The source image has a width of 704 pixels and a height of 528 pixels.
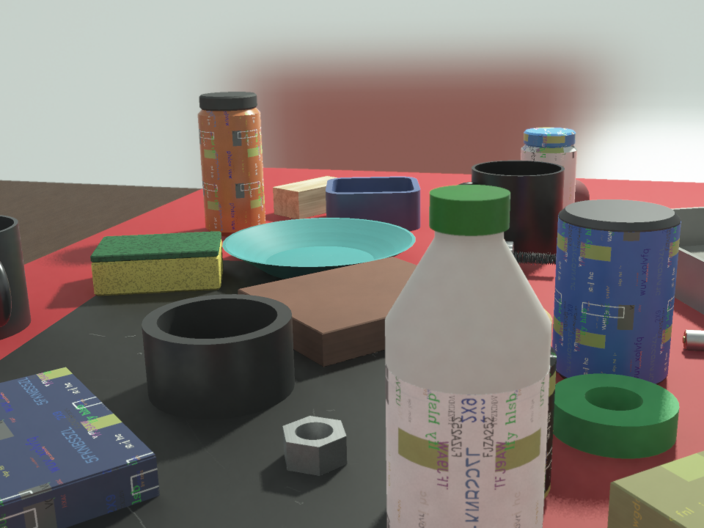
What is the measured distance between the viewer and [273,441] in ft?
1.611

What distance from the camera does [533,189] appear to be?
32.03 inches

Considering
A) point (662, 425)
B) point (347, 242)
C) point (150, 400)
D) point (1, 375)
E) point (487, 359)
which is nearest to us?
point (487, 359)

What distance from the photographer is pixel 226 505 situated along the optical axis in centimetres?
42.8

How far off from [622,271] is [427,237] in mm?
420

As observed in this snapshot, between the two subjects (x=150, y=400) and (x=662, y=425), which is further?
(x=150, y=400)

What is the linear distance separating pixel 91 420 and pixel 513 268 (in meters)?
0.264

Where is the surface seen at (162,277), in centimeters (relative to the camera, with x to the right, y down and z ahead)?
(-16.5, 1.2, 75.5)

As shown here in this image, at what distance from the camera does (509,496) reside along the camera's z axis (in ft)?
1.070

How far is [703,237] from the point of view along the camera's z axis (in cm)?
86.2

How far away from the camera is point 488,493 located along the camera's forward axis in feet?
1.060

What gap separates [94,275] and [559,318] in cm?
40.4

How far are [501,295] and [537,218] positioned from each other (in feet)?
1.725

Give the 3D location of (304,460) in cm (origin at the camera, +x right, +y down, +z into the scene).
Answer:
(-2.5, 10.3, 45.4)

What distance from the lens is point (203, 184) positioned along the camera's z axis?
947mm

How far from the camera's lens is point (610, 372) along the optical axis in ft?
1.762

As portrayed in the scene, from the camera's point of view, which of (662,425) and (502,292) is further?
(662,425)
